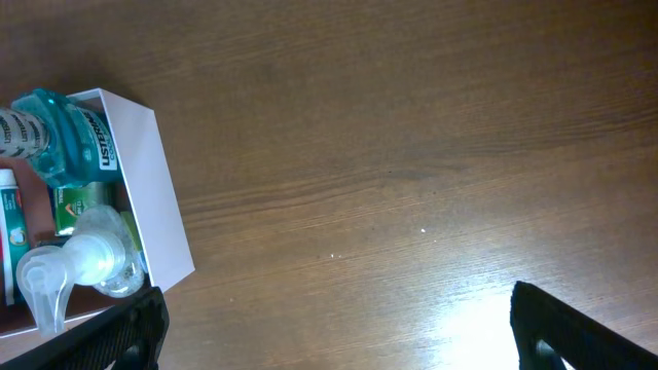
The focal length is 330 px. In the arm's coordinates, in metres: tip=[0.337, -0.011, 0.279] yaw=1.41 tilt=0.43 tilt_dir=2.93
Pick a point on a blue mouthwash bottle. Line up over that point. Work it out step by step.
Blue mouthwash bottle: pixel (56, 133)
Where the gripper would land: (321, 215)
Offset right in the image ≈ -0.198 m
Offset up in the image ≈ 0.072 m
Image right, in the arm's axes = (cos(yaw), sin(yaw)) = (cos(1.41), sin(1.41)) = (0.160, 0.987)
Image up, in the arm's axes = (-sin(yaw), cos(yaw)) = (-0.987, 0.160)
Move = offset right × image right + offset up × image up = -0.198 × (0.160, 0.987) + 0.072 × (-0.987, 0.160) = (-0.103, -0.184) m
Target = tip + move = (0.337, -0.011) + (-0.103, -0.184) = (0.234, -0.195) m
Distance to move = √((-0.103)² + (-0.184)²) = 0.211 m
Lined up before moving (within 0.02 m)? 0.211 ≥ 0.02, so no
